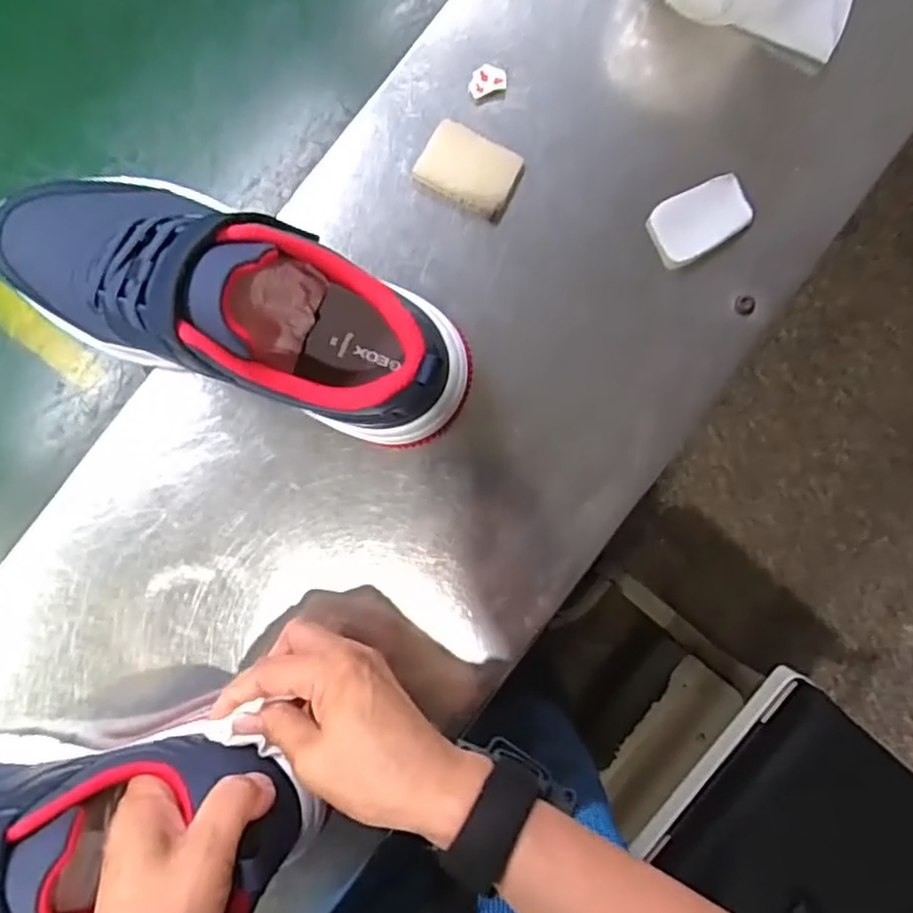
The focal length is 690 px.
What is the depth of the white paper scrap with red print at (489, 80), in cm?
40.6
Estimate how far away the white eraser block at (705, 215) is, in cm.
40.2
